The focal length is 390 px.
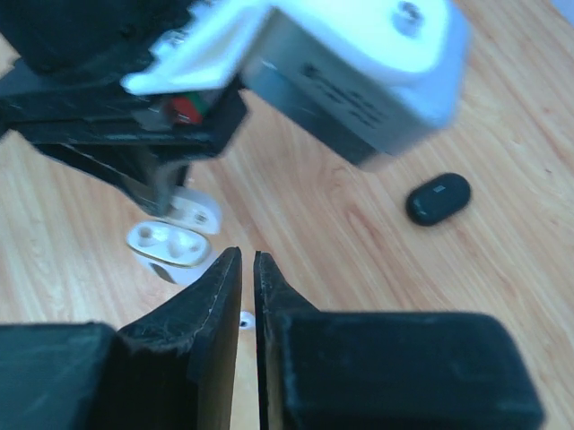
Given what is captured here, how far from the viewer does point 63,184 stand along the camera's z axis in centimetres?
35.8

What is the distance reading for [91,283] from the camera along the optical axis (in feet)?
1.10

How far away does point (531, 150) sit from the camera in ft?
1.35

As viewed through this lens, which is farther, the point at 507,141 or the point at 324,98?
the point at 507,141

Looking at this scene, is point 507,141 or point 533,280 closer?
point 533,280

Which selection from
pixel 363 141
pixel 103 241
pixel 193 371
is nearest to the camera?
pixel 193 371

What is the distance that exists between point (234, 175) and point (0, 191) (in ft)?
0.74

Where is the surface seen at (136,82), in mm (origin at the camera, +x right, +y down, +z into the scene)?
(-37, -33, 93)

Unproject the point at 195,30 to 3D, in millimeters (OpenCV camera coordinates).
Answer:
(-23, -47, 96)

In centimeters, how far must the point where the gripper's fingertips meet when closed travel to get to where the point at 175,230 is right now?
7.4

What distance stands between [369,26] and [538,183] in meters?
0.41

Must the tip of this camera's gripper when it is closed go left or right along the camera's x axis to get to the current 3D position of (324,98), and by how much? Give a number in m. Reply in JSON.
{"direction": "right", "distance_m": 0.023}

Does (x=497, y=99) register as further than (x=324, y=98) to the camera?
Yes

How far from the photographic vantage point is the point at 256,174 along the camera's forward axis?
37.8 centimetres

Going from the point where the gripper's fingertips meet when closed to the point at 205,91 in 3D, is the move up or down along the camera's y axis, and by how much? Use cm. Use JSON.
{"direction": "up", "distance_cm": 5.0}

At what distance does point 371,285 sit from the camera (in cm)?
35.9

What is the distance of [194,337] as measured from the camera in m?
0.07

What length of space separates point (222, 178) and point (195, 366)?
12.49 inches

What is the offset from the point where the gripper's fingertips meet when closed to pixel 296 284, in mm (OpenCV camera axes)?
(24, 46, 204)

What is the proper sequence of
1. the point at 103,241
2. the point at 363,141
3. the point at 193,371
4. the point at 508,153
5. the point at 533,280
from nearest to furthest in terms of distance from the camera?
the point at 193,371 → the point at 363,141 → the point at 103,241 → the point at 533,280 → the point at 508,153

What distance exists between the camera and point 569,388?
350mm

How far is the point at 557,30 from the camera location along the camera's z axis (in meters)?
0.46

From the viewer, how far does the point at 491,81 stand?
430 millimetres

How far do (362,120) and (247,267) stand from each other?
0.933 feet

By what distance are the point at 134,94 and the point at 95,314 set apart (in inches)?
11.55

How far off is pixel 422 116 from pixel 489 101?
40.8cm

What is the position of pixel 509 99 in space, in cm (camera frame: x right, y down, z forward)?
(23.8, -12.4, 42.5)
